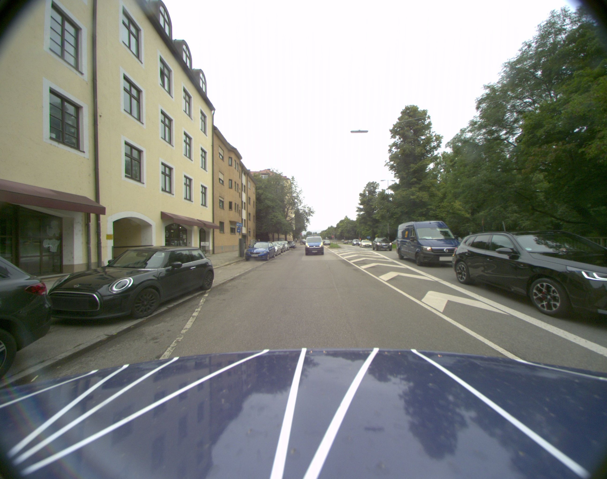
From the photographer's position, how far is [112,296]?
3987 millimetres

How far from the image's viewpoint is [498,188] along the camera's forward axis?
14.5m

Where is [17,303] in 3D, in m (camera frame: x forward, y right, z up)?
(2.60, -3.49, -0.75)

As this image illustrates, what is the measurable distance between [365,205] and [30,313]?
174ft

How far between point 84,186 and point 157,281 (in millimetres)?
7572

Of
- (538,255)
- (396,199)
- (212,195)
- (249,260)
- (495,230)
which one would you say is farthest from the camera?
(495,230)

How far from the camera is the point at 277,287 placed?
25.0 ft

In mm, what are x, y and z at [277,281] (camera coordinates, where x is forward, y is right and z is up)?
(8813, -1122, -1630)

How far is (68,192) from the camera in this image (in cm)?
813

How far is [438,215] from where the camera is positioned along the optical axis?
27.7m

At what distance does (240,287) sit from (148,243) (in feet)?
27.6

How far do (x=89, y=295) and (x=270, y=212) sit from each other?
38199 millimetres

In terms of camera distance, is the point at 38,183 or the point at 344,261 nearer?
the point at 38,183

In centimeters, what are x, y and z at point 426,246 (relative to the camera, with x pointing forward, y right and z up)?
(1097, 628, -23)

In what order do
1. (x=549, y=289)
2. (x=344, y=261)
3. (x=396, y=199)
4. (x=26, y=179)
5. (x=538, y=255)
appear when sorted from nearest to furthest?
(x=549, y=289) → (x=538, y=255) → (x=26, y=179) → (x=344, y=261) → (x=396, y=199)

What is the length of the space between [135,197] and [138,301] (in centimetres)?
979

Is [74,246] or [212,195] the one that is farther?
[212,195]

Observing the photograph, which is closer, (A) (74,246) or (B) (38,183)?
(B) (38,183)

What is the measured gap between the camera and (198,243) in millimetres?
18255

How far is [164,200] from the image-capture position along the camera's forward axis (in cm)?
1384

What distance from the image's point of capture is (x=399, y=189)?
110ft

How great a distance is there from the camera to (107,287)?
4.07 m

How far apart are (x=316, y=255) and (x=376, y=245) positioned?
8.85 meters
